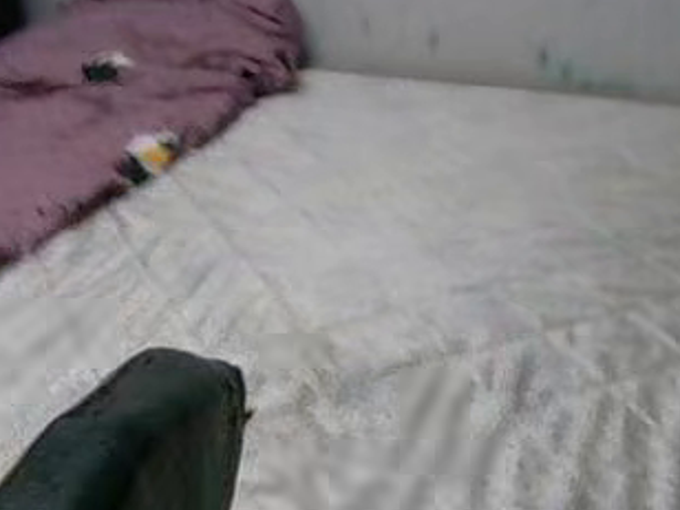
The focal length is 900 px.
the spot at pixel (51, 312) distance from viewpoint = 88.3 cm
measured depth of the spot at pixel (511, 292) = 86.8 cm
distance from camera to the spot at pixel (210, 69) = 139.2 cm
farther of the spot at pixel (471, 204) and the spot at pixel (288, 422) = the spot at pixel (471, 204)
